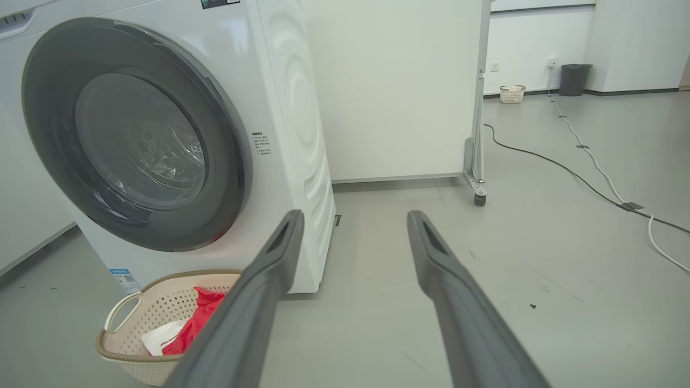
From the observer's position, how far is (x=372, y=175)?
114.2 centimetres

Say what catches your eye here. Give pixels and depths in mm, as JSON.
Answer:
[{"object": "closed washing machine door", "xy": [135, 135], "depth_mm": 544}]

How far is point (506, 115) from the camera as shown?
83.91 inches

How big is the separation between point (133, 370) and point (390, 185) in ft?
3.550

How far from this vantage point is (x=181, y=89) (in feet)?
1.444

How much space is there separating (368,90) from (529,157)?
93.0 centimetres

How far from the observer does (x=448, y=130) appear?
0.975 metres

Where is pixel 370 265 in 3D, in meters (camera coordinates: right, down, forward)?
(0.081, 0.150, 0.807)

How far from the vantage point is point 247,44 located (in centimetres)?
42.0

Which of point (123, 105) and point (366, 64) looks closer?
point (123, 105)

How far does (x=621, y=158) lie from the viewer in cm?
114.2

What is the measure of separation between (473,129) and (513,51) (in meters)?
2.949

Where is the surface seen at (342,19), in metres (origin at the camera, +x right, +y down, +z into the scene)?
(-0.006, -0.623, 0.830)

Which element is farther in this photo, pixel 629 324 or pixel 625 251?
pixel 625 251

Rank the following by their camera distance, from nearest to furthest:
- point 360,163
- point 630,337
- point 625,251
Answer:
point 630,337, point 625,251, point 360,163

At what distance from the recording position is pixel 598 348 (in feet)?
1.618

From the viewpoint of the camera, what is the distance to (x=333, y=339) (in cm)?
60.6

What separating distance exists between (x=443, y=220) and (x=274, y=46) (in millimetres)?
747
